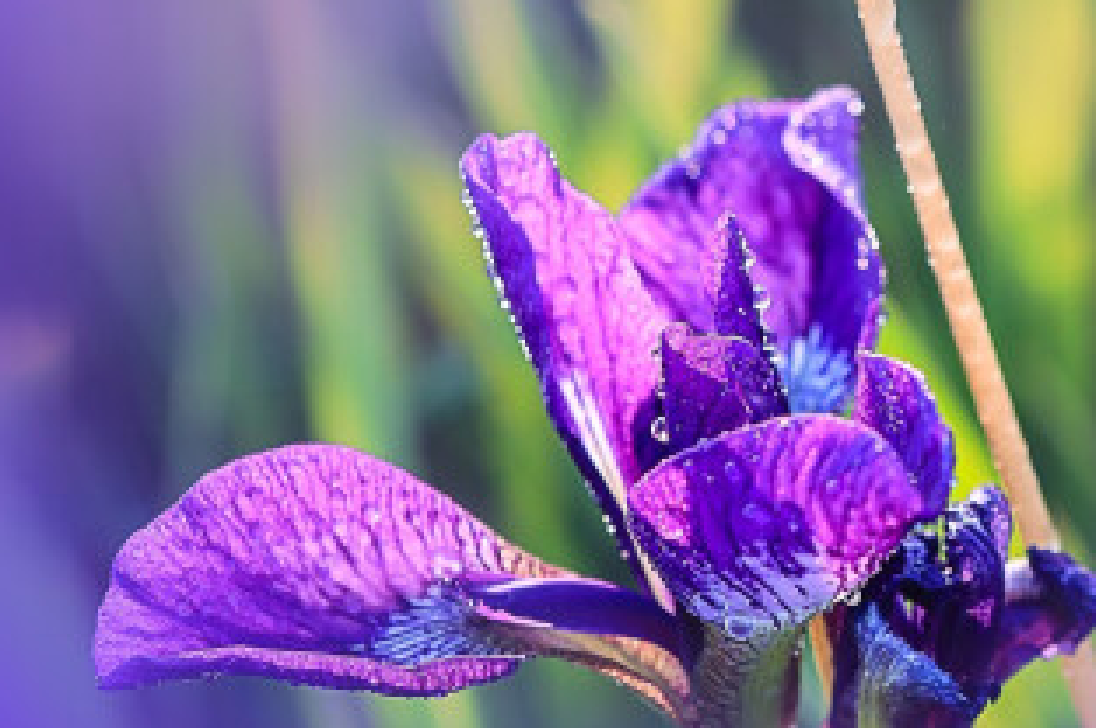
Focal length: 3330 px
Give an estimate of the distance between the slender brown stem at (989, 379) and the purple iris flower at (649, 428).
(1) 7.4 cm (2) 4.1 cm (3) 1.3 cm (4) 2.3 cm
(2) 4.1 cm
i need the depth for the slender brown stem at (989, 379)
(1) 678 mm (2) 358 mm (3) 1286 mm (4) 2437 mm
(2) 358 mm
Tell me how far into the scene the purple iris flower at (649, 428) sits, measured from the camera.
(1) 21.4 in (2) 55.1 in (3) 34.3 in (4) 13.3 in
(4) 13.3 in
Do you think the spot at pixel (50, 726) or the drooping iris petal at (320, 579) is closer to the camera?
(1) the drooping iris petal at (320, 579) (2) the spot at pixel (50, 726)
(1) the drooping iris petal at (320, 579)
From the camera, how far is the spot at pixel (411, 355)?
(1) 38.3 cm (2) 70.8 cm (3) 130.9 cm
(1) 38.3 cm
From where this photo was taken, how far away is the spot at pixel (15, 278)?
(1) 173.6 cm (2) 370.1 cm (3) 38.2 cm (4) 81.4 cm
(3) 38.2 cm
